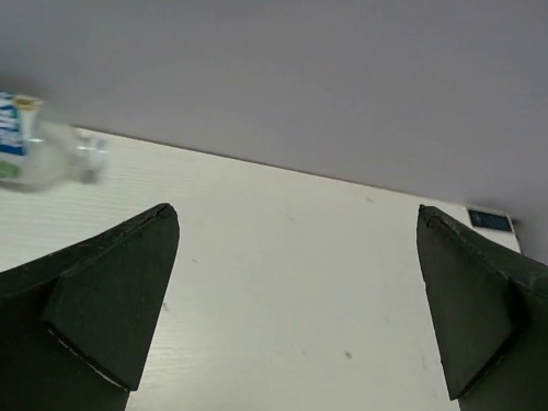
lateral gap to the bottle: 221 mm left.
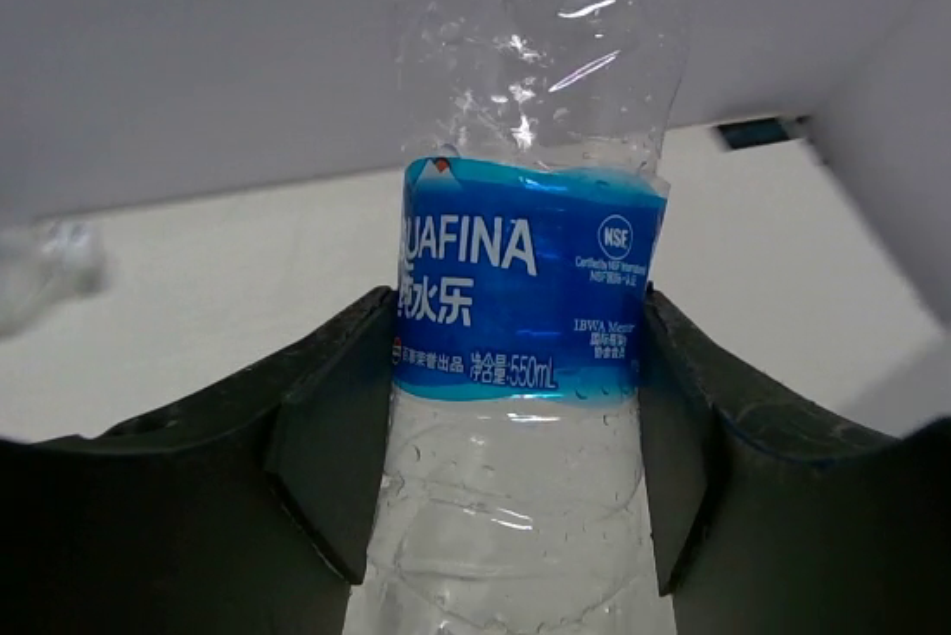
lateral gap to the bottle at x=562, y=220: 9 mm right.
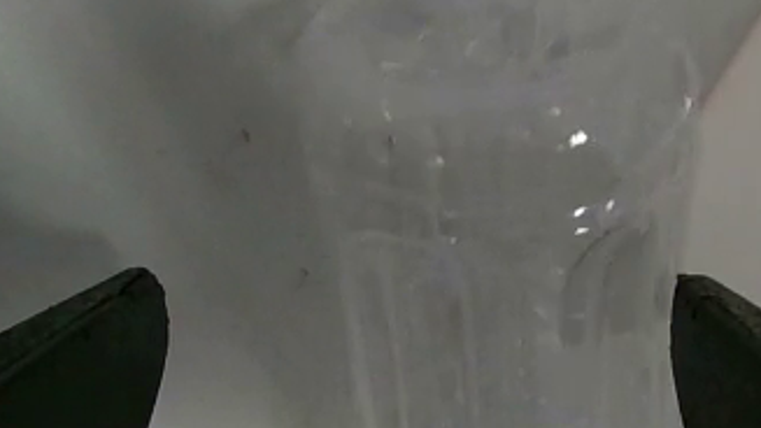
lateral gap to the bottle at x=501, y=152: 16 mm right.
